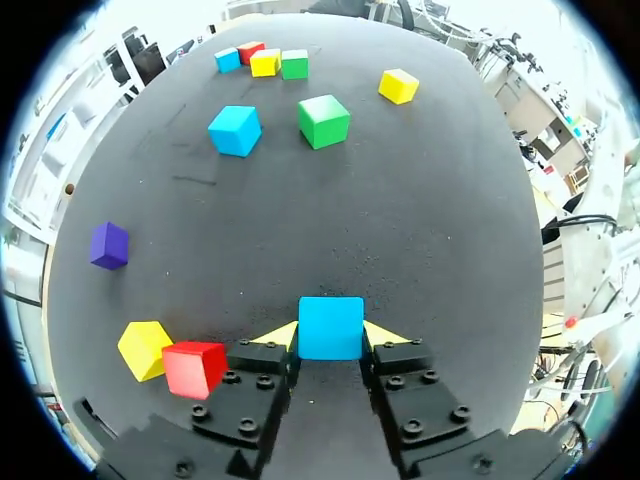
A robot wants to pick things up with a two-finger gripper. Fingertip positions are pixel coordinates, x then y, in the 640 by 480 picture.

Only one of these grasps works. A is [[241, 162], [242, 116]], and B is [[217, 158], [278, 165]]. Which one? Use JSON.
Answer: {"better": "A", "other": "slips"}

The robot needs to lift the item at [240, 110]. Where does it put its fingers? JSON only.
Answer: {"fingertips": [[202, 167], [273, 114]]}

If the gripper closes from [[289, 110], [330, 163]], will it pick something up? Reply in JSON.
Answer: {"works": true}

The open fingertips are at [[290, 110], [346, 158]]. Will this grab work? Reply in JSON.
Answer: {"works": true}

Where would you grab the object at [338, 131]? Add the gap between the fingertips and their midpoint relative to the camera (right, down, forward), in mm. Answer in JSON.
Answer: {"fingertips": [[280, 150], [360, 117]], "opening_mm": 79, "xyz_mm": [-5, -92, 153]}

